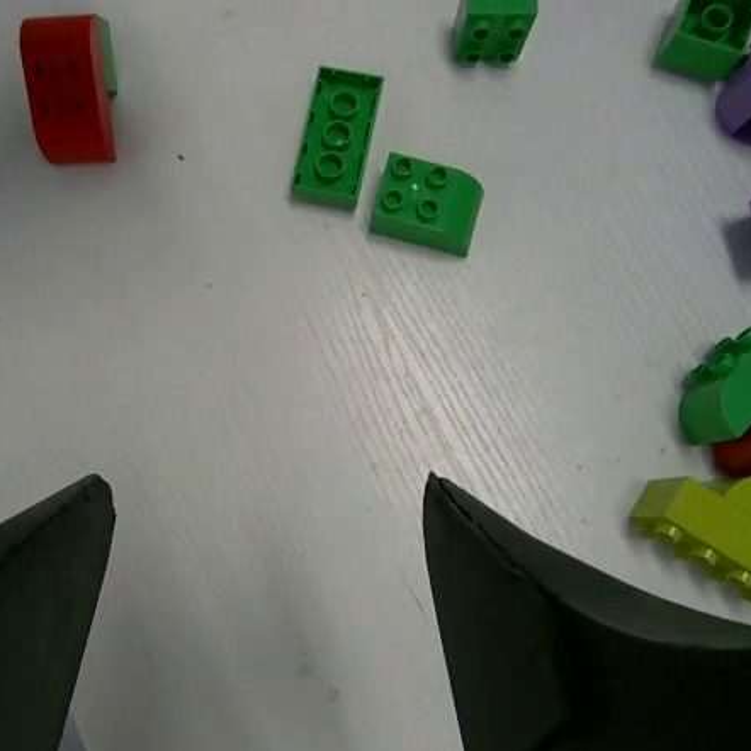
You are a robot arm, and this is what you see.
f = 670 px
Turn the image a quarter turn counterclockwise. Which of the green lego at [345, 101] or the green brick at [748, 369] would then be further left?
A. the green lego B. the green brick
A
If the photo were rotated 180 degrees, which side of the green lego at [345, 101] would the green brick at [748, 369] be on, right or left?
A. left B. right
A
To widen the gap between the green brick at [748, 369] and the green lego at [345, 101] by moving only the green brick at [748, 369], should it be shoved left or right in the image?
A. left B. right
B
